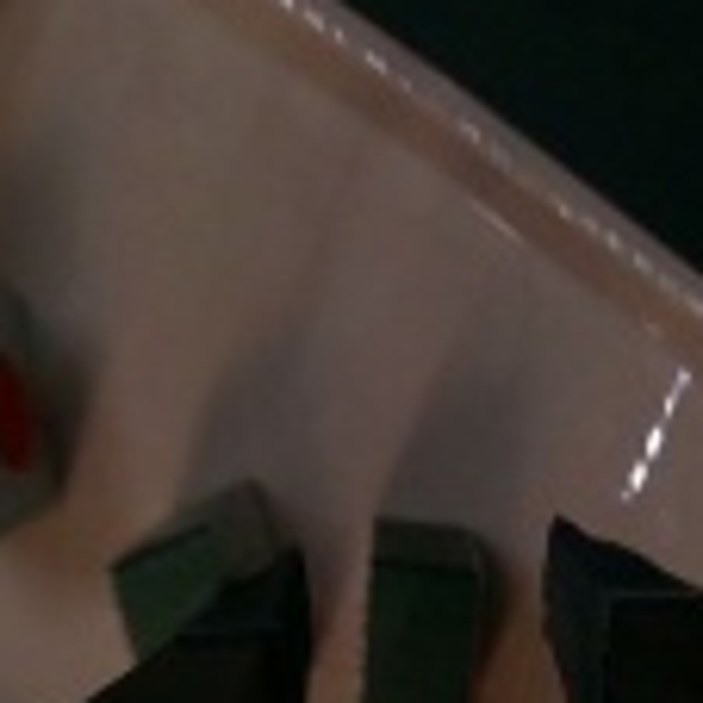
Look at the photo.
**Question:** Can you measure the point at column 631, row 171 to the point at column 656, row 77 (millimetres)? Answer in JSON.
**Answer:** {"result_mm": 17}

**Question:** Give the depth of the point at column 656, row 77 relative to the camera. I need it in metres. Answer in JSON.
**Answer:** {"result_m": 0.23}

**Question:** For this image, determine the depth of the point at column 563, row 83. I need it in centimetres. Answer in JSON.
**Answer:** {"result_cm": 24}

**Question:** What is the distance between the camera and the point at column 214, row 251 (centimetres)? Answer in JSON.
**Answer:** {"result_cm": 25}

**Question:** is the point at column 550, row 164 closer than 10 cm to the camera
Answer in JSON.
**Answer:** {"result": false}

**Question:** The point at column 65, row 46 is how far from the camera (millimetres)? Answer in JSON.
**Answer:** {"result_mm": 249}

